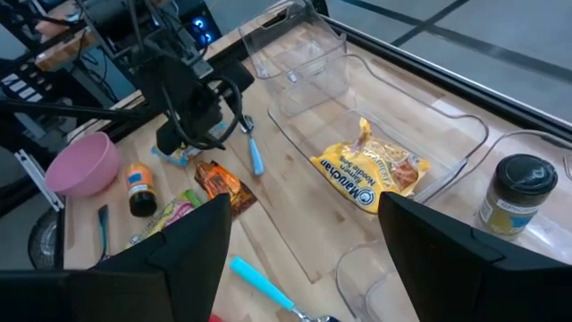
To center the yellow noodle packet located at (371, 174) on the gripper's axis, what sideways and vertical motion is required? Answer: right 4.0 inches and down 3.8 inches
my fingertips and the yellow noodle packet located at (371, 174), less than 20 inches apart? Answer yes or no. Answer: yes
